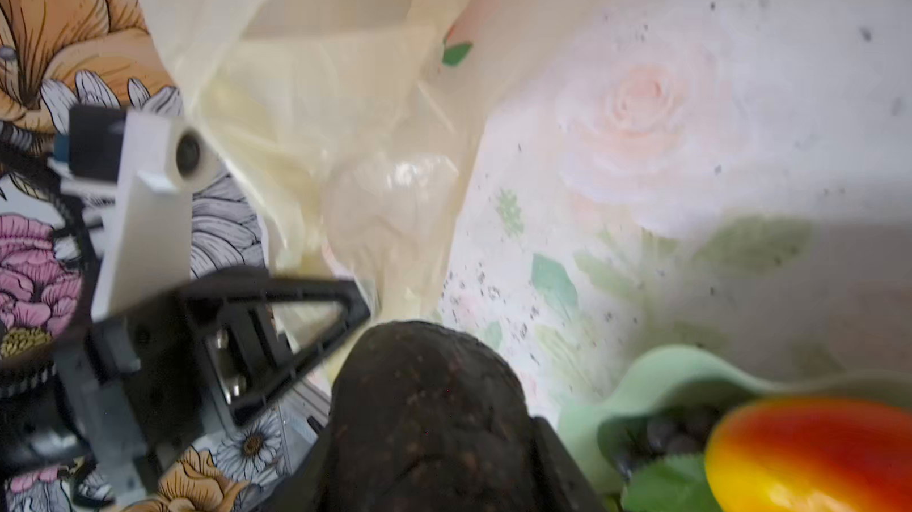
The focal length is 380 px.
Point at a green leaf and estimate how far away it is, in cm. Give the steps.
Location: (755, 242)
Edges: (749, 273), (754, 215)
Apparent span = √((754 − 749)² + (273 − 215)²) = 58 px
Physical span ≈ 2.9 cm
Depth = focal length × physical span ÷ apparent span = 380 × 2.9 ÷ 58 = 19.0 cm
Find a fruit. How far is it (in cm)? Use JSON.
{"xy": [819, 469], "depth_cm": 12.4}
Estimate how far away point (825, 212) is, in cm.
17.8
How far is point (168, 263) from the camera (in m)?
0.179
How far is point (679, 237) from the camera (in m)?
0.221
